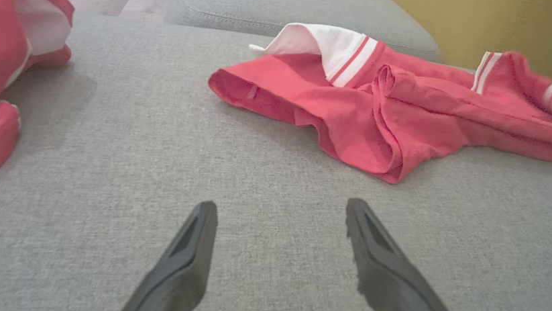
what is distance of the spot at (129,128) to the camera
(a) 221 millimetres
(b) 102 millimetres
a
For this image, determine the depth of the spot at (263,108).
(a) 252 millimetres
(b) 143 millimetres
a
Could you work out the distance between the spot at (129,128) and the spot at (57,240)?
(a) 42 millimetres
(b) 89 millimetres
b
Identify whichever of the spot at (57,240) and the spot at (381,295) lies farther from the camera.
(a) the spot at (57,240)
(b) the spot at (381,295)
a
